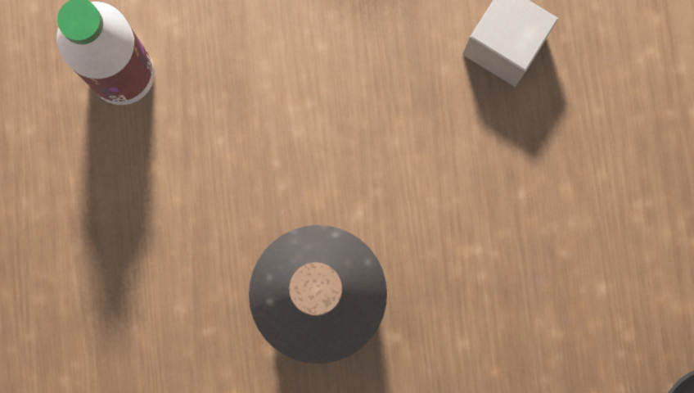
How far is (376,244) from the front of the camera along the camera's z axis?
1.024 meters

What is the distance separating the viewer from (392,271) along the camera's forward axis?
1.021 m

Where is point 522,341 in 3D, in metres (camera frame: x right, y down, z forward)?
(0.144, 0.119, 1.015)

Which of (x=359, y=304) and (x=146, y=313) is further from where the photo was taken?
(x=146, y=313)

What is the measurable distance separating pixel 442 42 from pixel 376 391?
296 millimetres

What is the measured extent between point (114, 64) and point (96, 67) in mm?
13

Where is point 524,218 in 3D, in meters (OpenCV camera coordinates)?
(0.147, 0.018, 1.027)

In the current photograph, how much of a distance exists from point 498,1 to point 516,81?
0.073 meters

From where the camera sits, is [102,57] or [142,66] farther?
[142,66]

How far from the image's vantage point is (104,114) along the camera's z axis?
1.035 meters

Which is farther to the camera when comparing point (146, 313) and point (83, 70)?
point (146, 313)

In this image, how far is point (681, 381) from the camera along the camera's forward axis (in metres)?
0.990

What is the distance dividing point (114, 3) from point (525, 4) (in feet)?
1.130

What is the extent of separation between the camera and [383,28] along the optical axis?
104.5cm

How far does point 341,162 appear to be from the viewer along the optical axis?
40.62 inches

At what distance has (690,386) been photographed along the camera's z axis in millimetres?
1002

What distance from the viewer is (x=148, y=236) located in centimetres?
102.4
